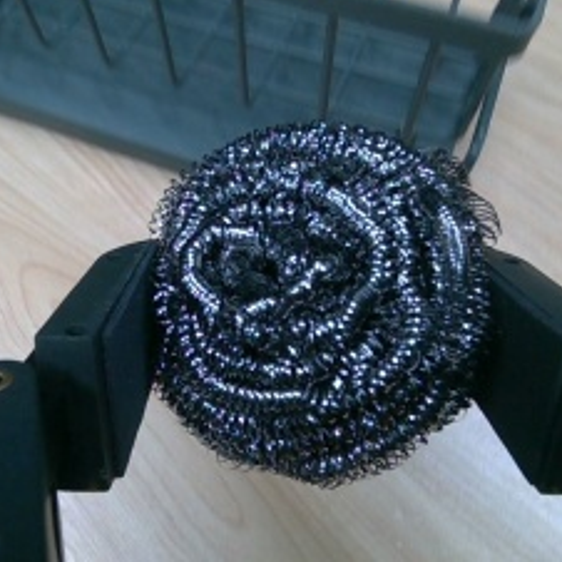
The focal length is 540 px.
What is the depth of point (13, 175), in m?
0.23
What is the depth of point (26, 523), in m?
0.05
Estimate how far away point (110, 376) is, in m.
0.07
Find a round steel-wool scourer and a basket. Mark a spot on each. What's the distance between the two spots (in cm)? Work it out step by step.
Round steel-wool scourer: pixel (324, 230), depth ≈ 8.6 cm
Basket: pixel (160, 58), depth ≈ 22.7 cm
Difference across the image ≈ 9.7 cm
Depth difference = 22.7 − 8.6 = 14.1 cm
Straight-line distance = √(difference across the image² + depth difference²) = √(9.7² + 14.1²) = 17.1 cm
